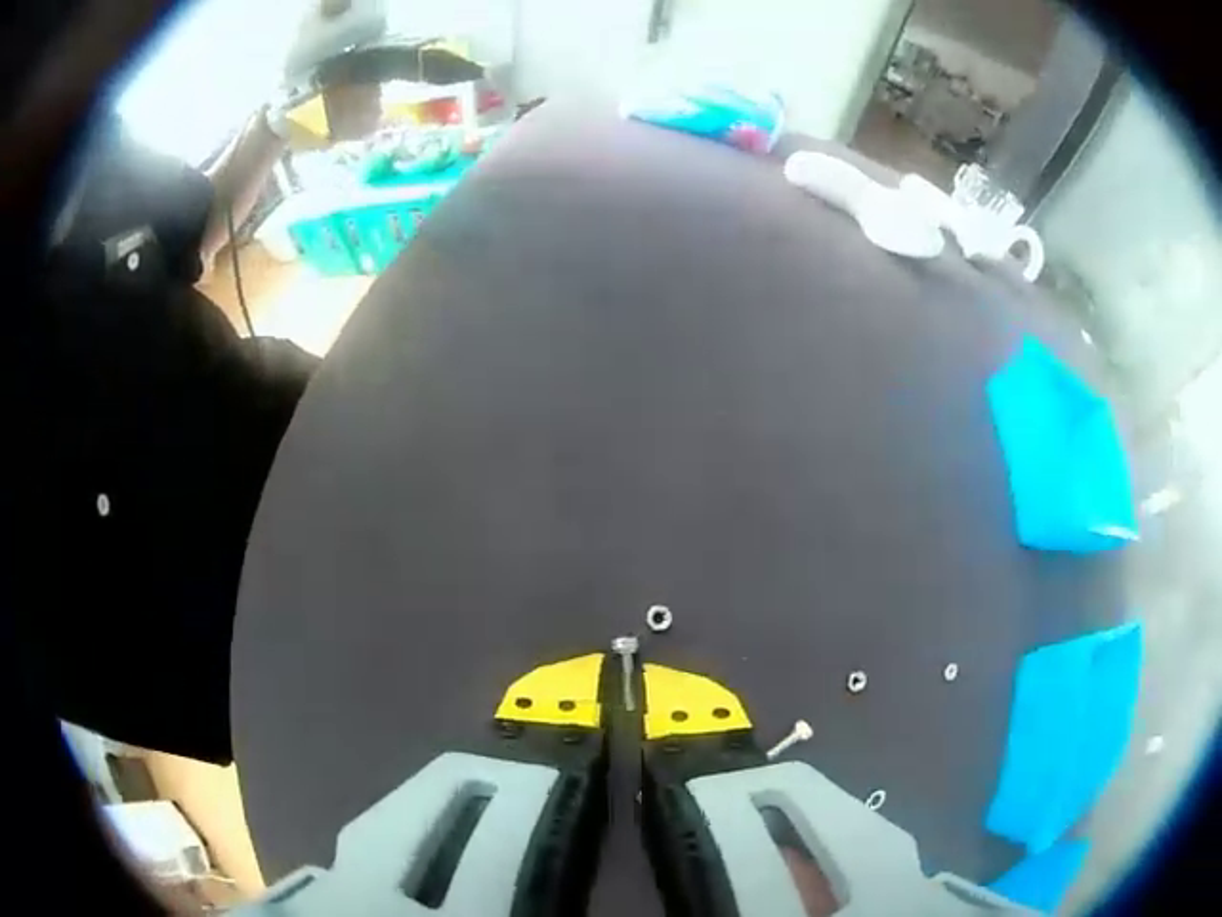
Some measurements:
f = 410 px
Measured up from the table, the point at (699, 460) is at 0.0 inches.
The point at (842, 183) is 0.8 inches above the table.
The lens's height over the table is 5.3 inches.
